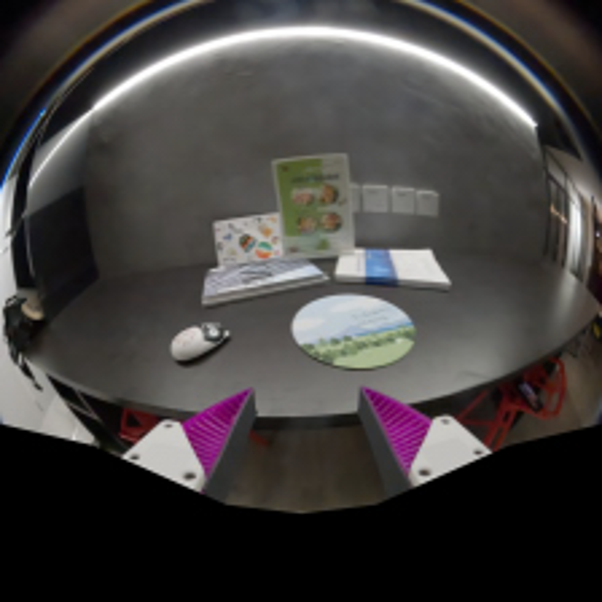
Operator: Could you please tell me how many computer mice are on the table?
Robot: Just one.
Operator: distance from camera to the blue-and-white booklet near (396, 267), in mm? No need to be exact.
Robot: 594 millimeters
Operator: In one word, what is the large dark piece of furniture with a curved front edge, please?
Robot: Table
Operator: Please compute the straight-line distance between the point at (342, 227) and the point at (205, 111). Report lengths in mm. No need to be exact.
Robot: 624 millimeters
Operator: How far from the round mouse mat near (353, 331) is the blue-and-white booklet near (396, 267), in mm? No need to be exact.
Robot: 302 millimeters
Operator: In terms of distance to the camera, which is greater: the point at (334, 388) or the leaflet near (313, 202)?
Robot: the leaflet near (313, 202)
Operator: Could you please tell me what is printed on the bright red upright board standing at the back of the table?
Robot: The upright board at the back is actually green and white rather than red, and it has some round pictures on it.
